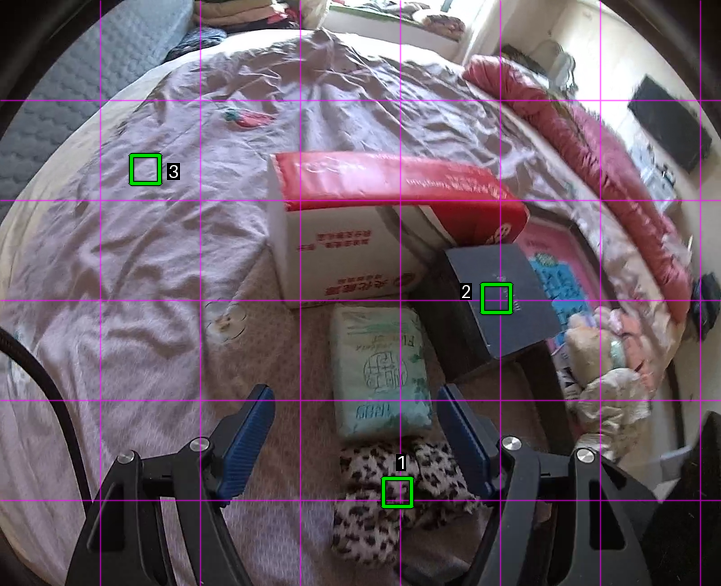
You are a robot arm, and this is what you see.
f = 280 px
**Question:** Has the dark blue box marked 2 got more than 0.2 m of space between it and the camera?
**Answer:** No

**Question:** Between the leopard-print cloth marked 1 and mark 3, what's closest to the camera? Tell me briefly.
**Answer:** the leopard-print cloth marked 1

